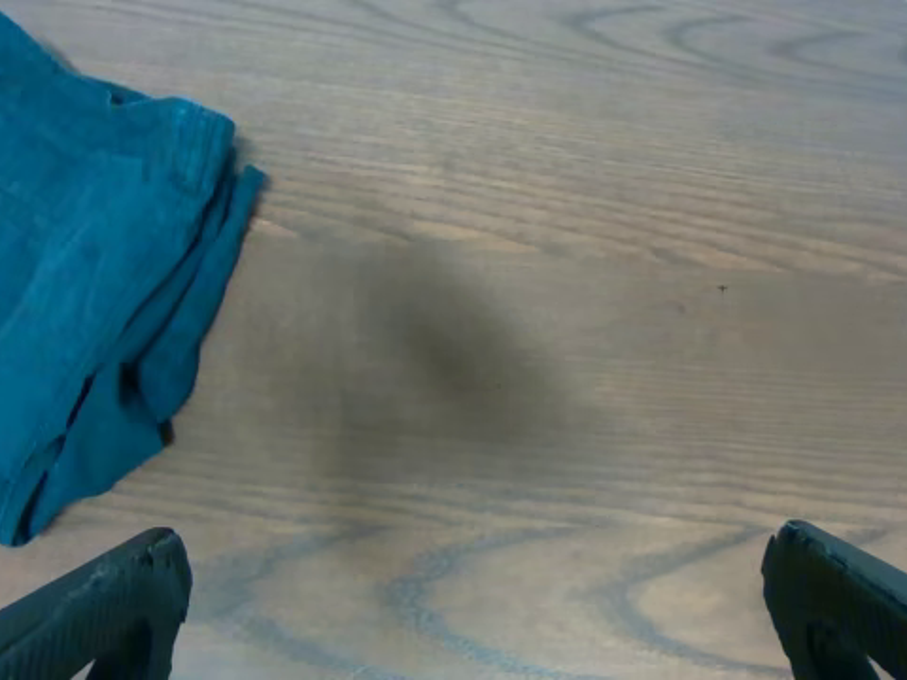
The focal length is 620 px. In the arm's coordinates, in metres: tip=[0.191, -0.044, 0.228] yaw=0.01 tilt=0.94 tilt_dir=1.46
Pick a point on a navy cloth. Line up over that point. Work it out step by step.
Navy cloth: at (61, 197)
Spot straight below the gripper: (397, 625)
Offset right in the picture: about -0.217 m
Offset up in the picture: about 0.227 m
Picture right, in the arm's axes = (cos(yaw), sin(yaw)) = (cos(0.01), sin(0.01)) = (1.000, 0.010)
Picture up, in the arm's axes = (-sin(yaw), cos(yaw)) = (-0.010, 1.000)
Move = offset right * picture right + offset up * picture up = -0.217 * (1.000, 0.010) + 0.227 * (-0.010, 1.000) = (-0.219, 0.225) m
Goal = tip + move = (0.191, -0.044) + (-0.219, 0.225) = (-0.028, 0.181) m
Distance to move = sqrt((-0.219)^2 + 0.225^2) = 0.314 m
Lined up to begin with (within 0.02 m)? 0.314 >= 0.02, so no
